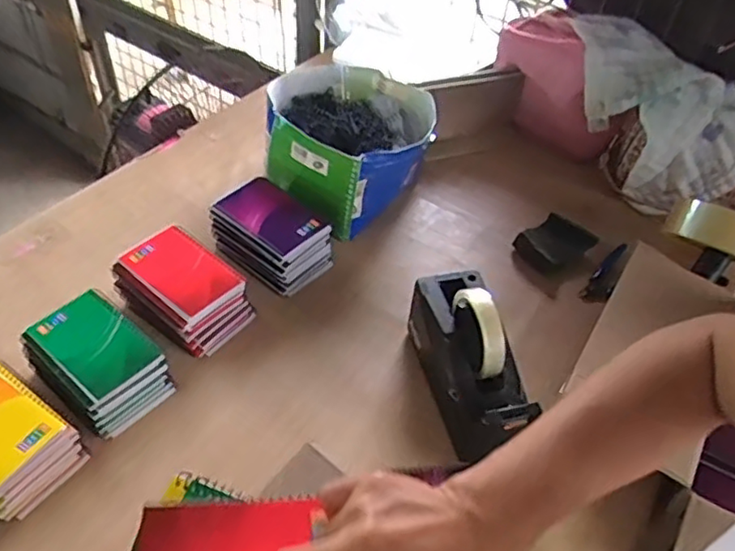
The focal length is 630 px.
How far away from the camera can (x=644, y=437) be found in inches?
15.33

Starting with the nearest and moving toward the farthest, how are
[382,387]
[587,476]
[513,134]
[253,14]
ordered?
[587,476] < [382,387] < [513,134] < [253,14]

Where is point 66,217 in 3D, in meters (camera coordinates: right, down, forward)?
(-0.432, -0.083, 0.891)

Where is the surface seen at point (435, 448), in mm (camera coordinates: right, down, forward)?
(71, 182, 665)

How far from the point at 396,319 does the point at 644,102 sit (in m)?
0.532

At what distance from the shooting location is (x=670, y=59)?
1.000m

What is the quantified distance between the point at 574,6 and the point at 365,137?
0.592 meters

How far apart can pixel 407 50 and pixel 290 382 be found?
103.6 cm

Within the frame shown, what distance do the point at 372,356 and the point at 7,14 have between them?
96.74 inches

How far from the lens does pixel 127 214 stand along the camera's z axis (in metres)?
0.911

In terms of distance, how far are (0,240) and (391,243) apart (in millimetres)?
540

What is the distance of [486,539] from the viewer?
1.097 ft

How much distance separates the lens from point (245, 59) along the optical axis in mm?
1645

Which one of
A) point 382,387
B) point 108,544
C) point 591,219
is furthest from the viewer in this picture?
point 591,219

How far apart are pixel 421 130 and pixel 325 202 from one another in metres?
0.225

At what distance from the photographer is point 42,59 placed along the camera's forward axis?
96.08 inches

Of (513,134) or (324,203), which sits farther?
(513,134)

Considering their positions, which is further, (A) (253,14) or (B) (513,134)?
(A) (253,14)

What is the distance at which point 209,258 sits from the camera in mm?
745

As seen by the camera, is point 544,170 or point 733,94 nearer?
point 733,94

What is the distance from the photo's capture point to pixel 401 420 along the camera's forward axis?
2.256ft

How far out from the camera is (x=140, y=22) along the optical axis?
1.914 metres

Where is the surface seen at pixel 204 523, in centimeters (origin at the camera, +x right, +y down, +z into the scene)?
(-10.3, 15.7, 39.5)
